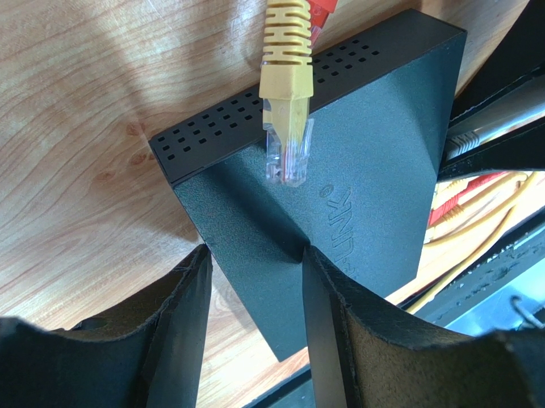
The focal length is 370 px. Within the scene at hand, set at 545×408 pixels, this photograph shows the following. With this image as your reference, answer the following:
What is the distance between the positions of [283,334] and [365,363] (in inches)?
5.43

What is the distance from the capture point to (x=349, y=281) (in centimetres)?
10.4

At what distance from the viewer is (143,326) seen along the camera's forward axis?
6.7 cm

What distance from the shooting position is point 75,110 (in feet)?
0.32

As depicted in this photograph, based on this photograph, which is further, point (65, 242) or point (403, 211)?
point (403, 211)

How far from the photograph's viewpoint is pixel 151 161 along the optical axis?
118mm

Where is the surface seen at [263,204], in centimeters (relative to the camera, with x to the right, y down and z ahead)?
(-0.3, 0.0, 12.1)

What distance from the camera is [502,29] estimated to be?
0.16m

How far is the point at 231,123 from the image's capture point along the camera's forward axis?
109 mm

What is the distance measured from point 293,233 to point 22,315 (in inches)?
4.15

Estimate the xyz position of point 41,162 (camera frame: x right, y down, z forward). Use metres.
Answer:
(-0.065, -0.012, 0.100)

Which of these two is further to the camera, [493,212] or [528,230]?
[528,230]

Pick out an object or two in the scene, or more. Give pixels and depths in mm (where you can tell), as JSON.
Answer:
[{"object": "small flat matte-black rectangular switch", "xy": [367, 179], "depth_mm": 137}, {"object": "loose yellow clear-tipped plug", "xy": [286, 128]}, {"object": "orange-brown wooden tabletop", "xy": [18, 128], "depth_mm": 92}]

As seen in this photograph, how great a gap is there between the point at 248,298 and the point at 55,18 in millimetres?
116

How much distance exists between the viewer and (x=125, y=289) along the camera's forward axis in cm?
15.0

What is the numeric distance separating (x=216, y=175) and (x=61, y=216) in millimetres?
53

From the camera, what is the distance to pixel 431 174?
0.515 feet

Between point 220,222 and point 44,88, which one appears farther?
point 220,222
